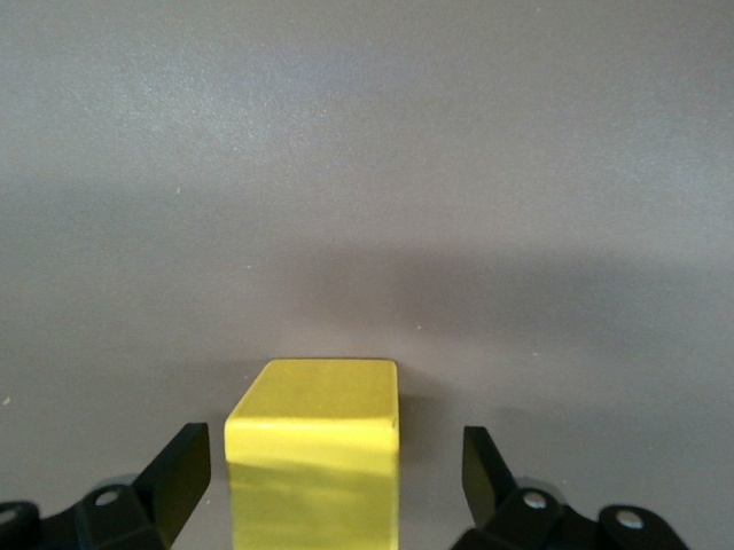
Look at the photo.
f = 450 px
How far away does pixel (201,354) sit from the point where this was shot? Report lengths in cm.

17.1 cm.

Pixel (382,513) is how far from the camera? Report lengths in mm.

125 mm.

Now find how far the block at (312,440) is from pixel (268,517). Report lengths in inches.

1.1 in.

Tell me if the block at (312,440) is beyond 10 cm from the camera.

Yes.

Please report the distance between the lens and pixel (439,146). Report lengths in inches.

6.1 in.

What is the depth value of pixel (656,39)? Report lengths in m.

0.146 m.

